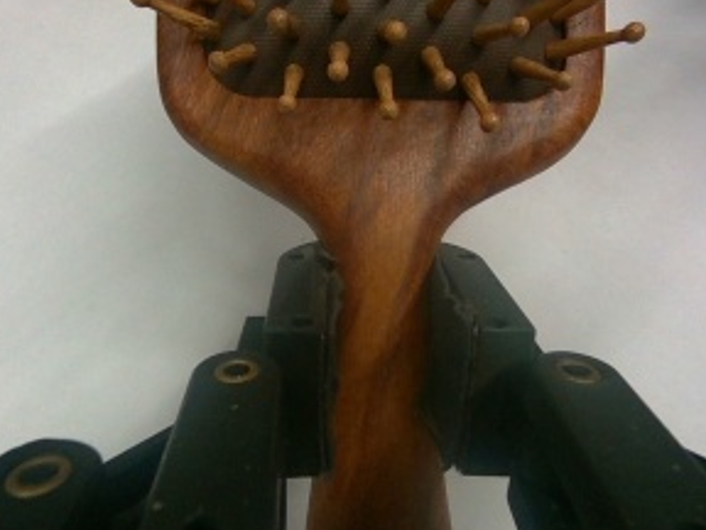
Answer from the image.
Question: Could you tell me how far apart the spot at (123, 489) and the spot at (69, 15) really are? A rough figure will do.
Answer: About 0.25 meters.

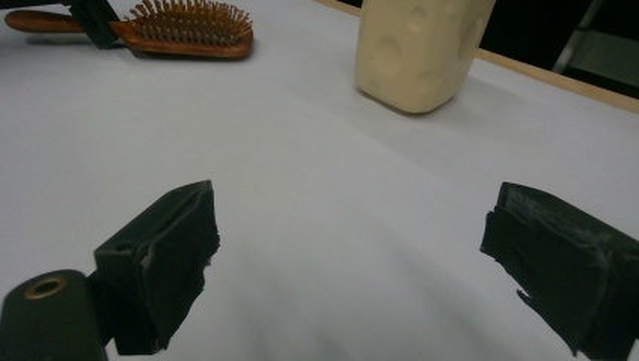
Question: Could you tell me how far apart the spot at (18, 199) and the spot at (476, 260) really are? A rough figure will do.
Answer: About 0.27 meters.

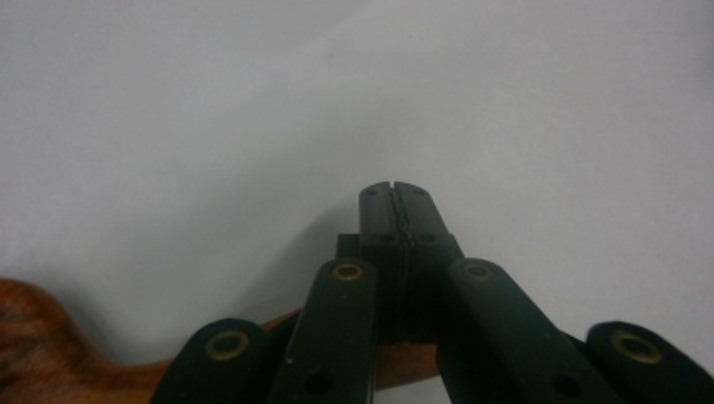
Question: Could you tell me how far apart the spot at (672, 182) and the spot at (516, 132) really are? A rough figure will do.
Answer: About 0.06 meters.

